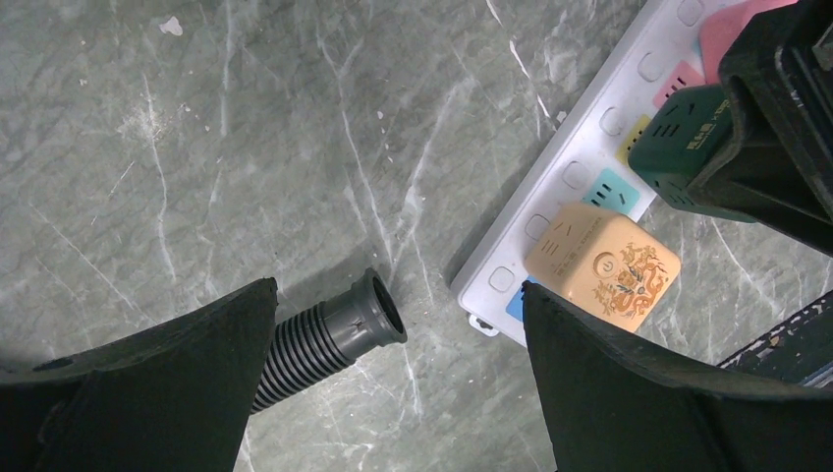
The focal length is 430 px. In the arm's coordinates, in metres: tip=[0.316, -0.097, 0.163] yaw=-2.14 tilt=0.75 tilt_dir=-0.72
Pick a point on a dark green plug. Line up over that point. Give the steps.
Dark green plug: pixel (687, 133)
Going straight down, the gripper lands at: (378, 232)
Offset right in the picture ≈ 0.157 m
Offset up in the picture ≈ 0.063 m
Picture right, in the arm's axes = (cos(yaw), sin(yaw)) = (cos(-2.14), sin(-2.14)) = (-0.539, -0.842)
Picture up, in the arm's axes = (-sin(yaw), cos(yaw)) = (0.842, -0.539)
Move = offset right * picture right + offset up * picture up = 0.157 * (-0.539, -0.842) + 0.063 * (0.842, -0.539) = (-0.032, -0.166) m
Goal = tip + move = (0.316, -0.097) + (-0.032, -0.166) = (0.284, -0.263) m
Length of the move = sqrt((-0.032)^2 + (-0.166)^2) = 0.169 m
Already lined up (within 0.02 m)? 0.169 >= 0.02, so no
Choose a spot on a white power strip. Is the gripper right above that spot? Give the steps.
White power strip: pixel (654, 53)
Going straight down, the gripper lands at: (378, 232)
Offset right in the picture ≈ 0.176 m
Offset up in the picture ≈ 0.118 m
Picture right, in the arm's axes = (cos(yaw), sin(yaw)) = (cos(-2.14), sin(-2.14)) = (-0.539, -0.842)
Picture up, in the arm's axes = (-sin(yaw), cos(yaw)) = (0.842, -0.539)
Move = offset right * picture right + offset up * picture up = 0.176 * (-0.539, -0.842) + 0.118 * (0.842, -0.539) = (0.004, -0.212) m
Goal = tip + move = (0.316, -0.097) + (0.004, -0.212) = (0.320, -0.309) m
Length of the move = sqrt(0.004^2 + (-0.212)^2) = 0.212 m
Lined up (within 0.02 m)? 0.212 >= 0.02, so no
